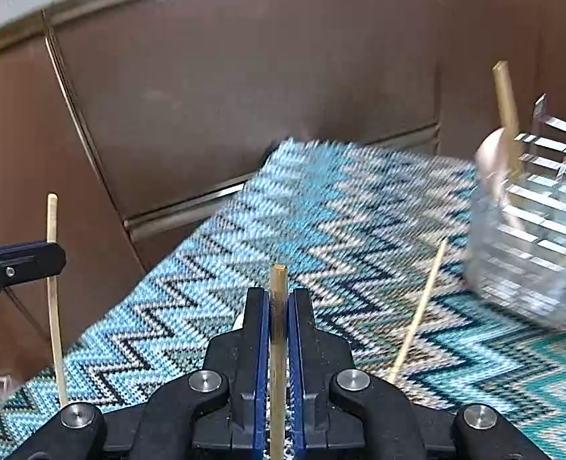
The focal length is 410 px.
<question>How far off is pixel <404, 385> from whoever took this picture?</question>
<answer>11.8 in</answer>
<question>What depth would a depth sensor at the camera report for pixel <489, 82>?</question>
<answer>26.6 in</answer>
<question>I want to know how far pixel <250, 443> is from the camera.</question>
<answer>2.7 in</answer>
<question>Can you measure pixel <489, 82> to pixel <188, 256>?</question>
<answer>24.8 in</answer>
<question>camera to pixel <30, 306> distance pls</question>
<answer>25.0 in</answer>
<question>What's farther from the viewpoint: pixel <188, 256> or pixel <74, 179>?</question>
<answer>Pixel <74, 179></answer>
